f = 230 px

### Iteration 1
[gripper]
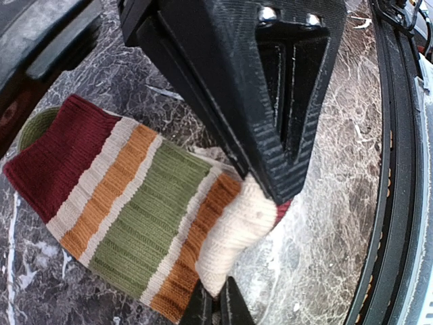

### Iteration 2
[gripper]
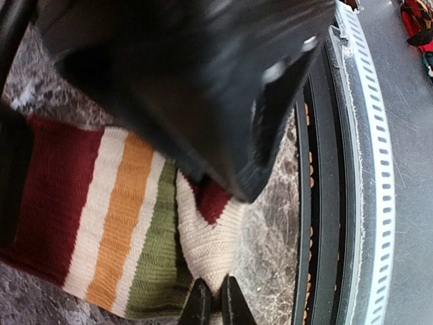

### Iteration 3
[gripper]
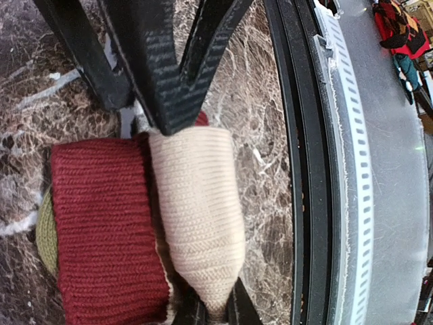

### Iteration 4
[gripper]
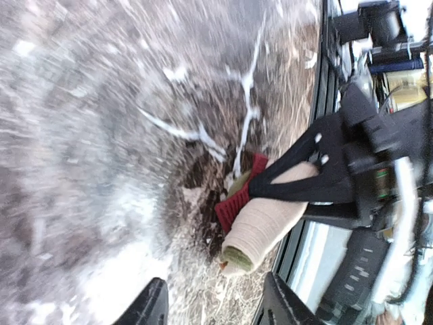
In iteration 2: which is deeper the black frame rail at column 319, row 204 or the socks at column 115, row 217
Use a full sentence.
In terms of distance to the camera, between the black frame rail at column 319, row 204 and the socks at column 115, row 217 the larger belongs to the black frame rail.
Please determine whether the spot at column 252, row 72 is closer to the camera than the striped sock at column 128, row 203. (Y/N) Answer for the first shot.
Y
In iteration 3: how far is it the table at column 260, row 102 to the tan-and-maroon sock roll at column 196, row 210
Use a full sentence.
The table at column 260, row 102 and the tan-and-maroon sock roll at column 196, row 210 sit about 9.0 centimeters from each other.
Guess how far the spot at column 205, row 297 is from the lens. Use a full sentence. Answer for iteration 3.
From the lens, the spot at column 205, row 297 is about 7.0 centimeters away.
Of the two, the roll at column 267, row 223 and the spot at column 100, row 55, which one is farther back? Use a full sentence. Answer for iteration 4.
Between the roll at column 267, row 223 and the spot at column 100, row 55, the object deeper in the scene is the roll at column 267, row 223.
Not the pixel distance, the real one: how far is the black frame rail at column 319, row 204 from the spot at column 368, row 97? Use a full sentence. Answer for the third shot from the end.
Measured in 3D, the distance from the black frame rail at column 319, row 204 to the spot at column 368, row 97 is 12.2 centimeters.
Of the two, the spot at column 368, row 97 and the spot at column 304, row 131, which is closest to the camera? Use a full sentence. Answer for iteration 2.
Weighing the spot at column 368, row 97 against the spot at column 304, row 131 for camera distance, the nearer is the spot at column 304, row 131.
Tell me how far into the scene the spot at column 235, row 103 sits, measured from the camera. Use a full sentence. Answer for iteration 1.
The camera is separated from the spot at column 235, row 103 by 6.0 centimeters.
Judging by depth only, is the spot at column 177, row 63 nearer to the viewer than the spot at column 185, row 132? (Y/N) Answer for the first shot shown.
Y
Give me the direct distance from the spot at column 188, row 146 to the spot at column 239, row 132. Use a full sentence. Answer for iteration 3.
From the spot at column 188, row 146 to the spot at column 239, row 132 it is 5.5 centimeters.
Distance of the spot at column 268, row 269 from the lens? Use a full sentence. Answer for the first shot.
The spot at column 268, row 269 has a depth from the camera of 12.0 centimeters.
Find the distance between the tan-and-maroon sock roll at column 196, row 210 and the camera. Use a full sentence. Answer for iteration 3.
The camera sees the tan-and-maroon sock roll at column 196, row 210 at a depth of 7.6 centimeters.
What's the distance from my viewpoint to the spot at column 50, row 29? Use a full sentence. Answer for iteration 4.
The camera depth at the spot at column 50, row 29 is 8.8 centimeters.
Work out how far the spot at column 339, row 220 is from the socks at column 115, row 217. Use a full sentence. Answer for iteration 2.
The 3D distance between the spot at column 339, row 220 and the socks at column 115, row 217 comes to 14.8 centimeters.
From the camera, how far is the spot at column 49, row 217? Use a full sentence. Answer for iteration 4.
From where the picture was taken, the spot at column 49, row 217 is about 9.3 centimeters away.
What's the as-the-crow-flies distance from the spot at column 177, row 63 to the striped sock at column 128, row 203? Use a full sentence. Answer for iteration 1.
The estimated distance from the striped sock at column 128, row 203 to the spot at column 177, row 63 is 7.9 centimeters.
